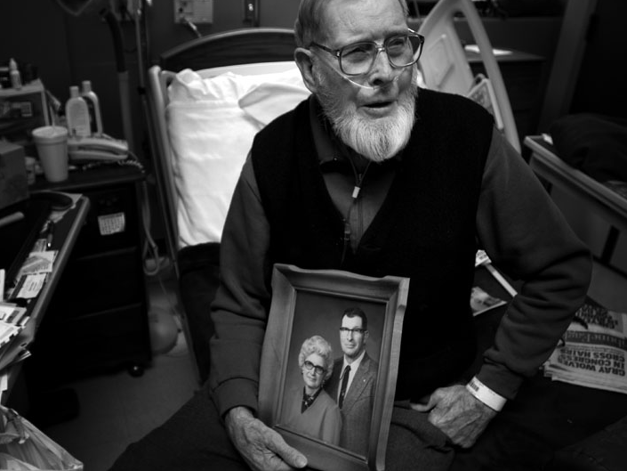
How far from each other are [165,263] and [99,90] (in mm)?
837

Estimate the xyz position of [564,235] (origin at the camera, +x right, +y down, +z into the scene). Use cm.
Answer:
(50, 0, 109)

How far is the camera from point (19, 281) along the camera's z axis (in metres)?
1.30

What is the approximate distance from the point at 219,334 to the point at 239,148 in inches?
36.6

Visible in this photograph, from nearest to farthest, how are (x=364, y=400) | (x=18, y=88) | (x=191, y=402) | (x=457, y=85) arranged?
(x=364, y=400) < (x=191, y=402) < (x=18, y=88) < (x=457, y=85)

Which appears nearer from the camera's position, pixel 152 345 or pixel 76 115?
pixel 76 115

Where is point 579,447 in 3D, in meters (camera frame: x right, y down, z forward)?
(0.48, 0.38, 1.00)

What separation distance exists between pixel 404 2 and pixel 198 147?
3.51ft

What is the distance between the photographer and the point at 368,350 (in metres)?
1.06

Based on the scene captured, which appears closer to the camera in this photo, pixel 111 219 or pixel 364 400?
pixel 364 400

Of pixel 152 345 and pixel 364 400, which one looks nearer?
pixel 364 400

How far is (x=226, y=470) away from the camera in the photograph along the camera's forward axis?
115cm

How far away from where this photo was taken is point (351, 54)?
1.06 meters

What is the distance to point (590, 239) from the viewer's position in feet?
9.95

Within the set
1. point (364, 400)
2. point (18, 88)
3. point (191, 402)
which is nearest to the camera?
point (364, 400)

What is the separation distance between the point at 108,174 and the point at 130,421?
844mm

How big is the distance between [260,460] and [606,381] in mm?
852

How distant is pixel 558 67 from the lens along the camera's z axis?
3.68m

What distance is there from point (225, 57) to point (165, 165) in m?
0.65

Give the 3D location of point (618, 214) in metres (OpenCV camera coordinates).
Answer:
(1.07, -0.07, 1.92)

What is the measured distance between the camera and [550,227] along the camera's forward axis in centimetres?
109

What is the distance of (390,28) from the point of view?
103 cm

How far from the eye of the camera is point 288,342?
3.71ft
